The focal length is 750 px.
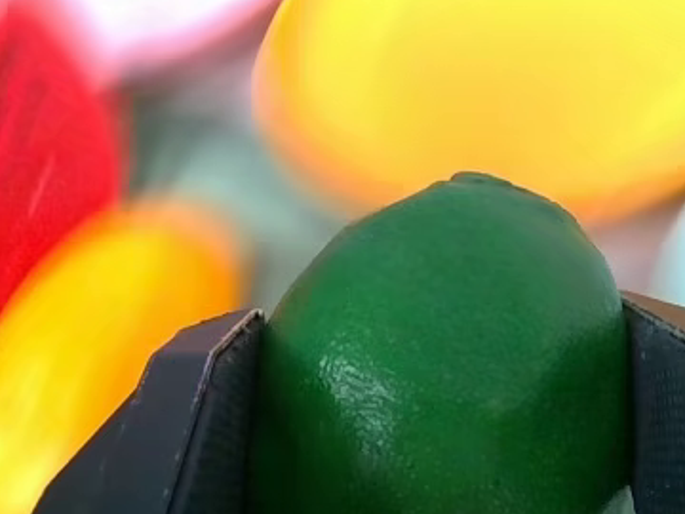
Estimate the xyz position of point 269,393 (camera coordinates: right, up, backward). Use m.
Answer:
(-0.009, -0.016, -0.089)

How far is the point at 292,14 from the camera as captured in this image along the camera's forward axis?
0.294m

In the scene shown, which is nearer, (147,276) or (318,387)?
(318,387)

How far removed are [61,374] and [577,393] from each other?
0.131 m

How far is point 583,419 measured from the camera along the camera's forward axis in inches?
3.37

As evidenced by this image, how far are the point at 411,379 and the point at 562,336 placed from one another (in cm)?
2.0

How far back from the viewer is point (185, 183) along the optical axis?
0.281 m

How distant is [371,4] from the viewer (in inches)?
11.58

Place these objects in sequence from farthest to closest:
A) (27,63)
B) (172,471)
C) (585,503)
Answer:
(27,63) → (585,503) → (172,471)

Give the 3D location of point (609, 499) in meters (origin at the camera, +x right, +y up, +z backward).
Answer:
(0.032, -0.029, -0.089)

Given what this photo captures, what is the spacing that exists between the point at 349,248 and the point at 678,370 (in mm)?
41

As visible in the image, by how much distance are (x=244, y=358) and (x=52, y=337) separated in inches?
4.38

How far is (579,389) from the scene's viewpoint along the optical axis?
86mm

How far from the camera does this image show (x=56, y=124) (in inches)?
9.69

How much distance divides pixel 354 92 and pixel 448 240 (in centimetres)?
18.8

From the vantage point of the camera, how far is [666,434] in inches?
3.21

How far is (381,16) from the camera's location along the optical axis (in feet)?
0.951

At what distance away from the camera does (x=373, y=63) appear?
0.278m

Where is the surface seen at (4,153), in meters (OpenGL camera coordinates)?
(-0.105, 0.032, -0.236)

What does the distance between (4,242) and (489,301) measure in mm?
196

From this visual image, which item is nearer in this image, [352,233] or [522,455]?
[522,455]

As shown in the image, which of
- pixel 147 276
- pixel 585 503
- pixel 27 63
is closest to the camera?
pixel 585 503

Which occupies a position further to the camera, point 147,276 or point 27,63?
point 27,63
